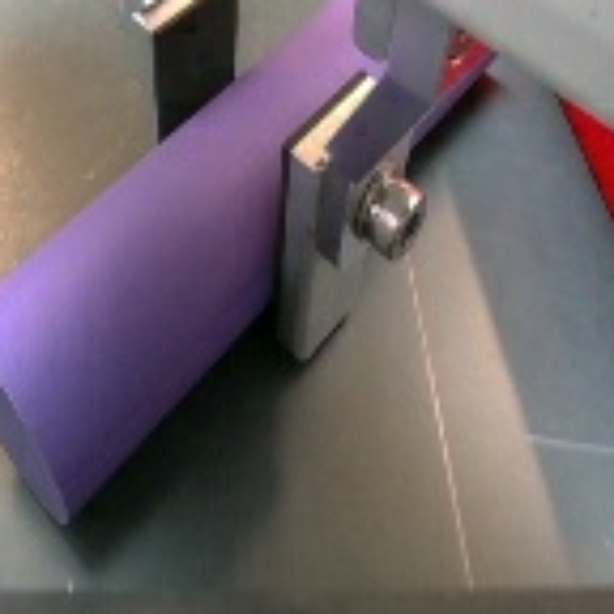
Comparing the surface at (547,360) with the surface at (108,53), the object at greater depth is the surface at (108,53).
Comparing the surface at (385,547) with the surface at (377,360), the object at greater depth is the surface at (377,360).
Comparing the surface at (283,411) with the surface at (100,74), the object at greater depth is the surface at (100,74).
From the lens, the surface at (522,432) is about 13.9cm away.
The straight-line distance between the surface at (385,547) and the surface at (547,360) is 5.0cm.
